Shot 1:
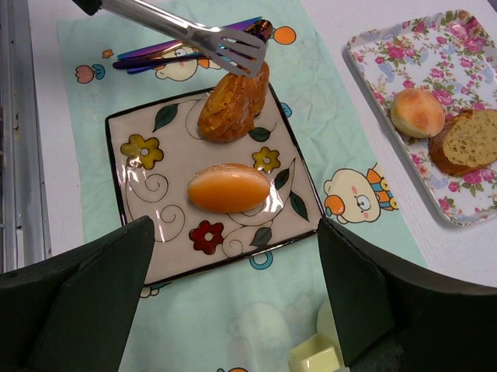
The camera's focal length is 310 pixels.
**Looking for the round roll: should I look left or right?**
right

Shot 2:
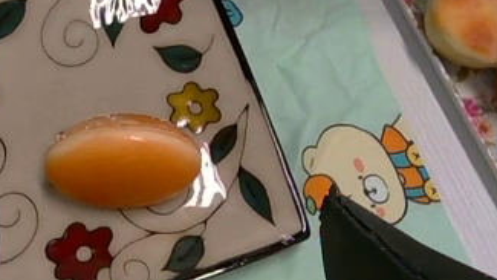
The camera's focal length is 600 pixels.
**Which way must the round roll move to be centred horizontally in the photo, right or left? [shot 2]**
right

